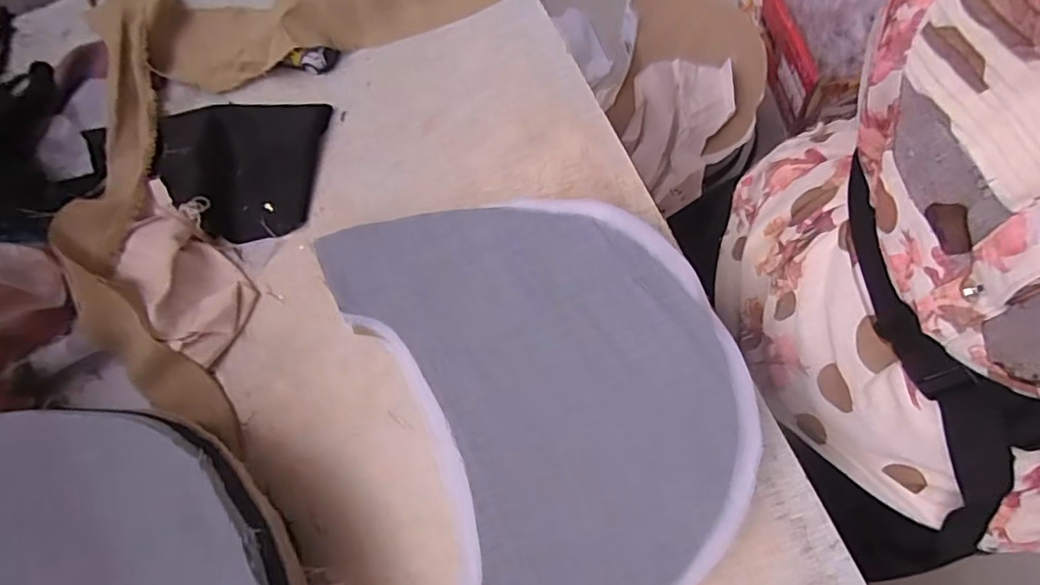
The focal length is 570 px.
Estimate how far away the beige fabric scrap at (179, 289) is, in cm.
39.1
